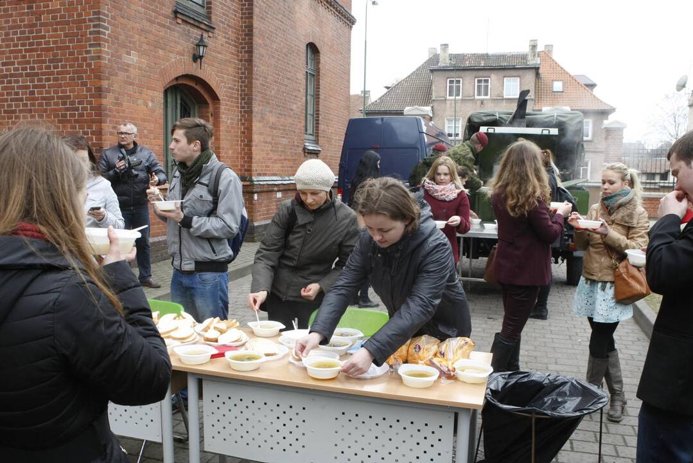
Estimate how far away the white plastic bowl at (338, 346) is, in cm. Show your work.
Endpoints: (318, 348), (354, 342)
Real size ≈ 20.4 cm
Size in the image = √((354 − 318)² + (348 − 342)²) = 36 px
Focal length ≈ 560 px
Distance from the camera = focal length × real size ÷ size in the image = 560 × 20.4 ÷ 36 = 317.3 cm
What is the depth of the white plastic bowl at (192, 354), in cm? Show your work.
Endpoints: (173, 351), (217, 351)
Real size ≈ 24.2 cm
Size in the image = 217 − 173 = 44 px
Distance from the camera = focal length × real size ÷ size in the image = 560 × 24.2 ÷ 44 = 308.0 cm
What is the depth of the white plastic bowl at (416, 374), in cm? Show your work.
Endpoints: (397, 372), (439, 376)
Real size ≈ 20.1 cm
Size in the image = √((439 − 397)² + (376 − 372)²) = 42 px
Distance from the camera = focal length × real size ÷ size in the image = 560 × 20.1 ÷ 42 = 268.0 cm
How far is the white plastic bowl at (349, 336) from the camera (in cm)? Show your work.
Endpoints: (333, 331), (363, 336)
Real size ≈ 18.6 cm
Size in the image = √((363 − 333)² + (336 − 331)²) = 30 px
Distance from the camera = focal length × real size ÷ size in the image = 560 × 18.6 ÷ 30 = 347.2 cm
